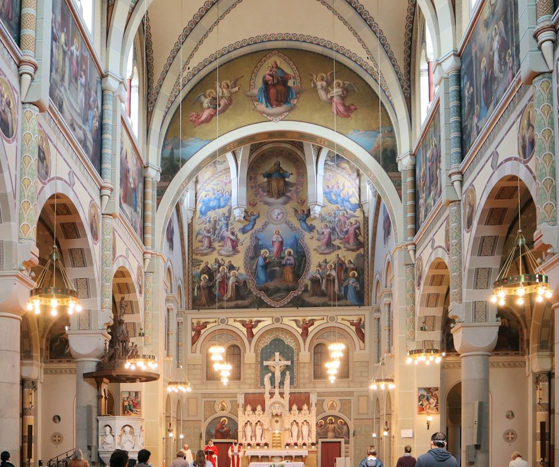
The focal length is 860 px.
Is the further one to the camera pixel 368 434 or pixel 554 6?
pixel 368 434

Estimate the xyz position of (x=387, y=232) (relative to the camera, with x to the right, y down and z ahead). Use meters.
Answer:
(4.28, -0.03, 34.26)

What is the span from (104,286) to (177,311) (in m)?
18.0

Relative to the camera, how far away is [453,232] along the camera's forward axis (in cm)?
2005

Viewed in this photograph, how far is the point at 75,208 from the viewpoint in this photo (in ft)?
59.1

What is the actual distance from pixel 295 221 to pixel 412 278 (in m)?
15.0

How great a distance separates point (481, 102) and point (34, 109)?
9.23m

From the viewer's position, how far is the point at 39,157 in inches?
588

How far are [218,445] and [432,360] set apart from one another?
18979mm

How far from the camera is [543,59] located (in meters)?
13.3

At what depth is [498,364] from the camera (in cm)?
3079

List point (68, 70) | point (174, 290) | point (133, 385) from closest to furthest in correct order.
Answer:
1. point (68, 70)
2. point (133, 385)
3. point (174, 290)

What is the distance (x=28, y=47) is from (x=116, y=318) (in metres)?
14.0

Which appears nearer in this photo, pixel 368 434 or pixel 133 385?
pixel 133 385

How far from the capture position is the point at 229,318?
40694 mm

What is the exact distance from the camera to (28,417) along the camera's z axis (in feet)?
101

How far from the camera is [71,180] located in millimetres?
17519

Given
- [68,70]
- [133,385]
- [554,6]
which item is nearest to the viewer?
[554,6]

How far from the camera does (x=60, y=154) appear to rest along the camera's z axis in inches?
652

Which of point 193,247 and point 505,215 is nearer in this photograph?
point 505,215

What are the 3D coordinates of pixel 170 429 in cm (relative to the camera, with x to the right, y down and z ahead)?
(-442, 791, 3433)

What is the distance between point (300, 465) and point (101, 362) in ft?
30.4

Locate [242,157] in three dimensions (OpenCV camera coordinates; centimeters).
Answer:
(-176, -361, 4083)
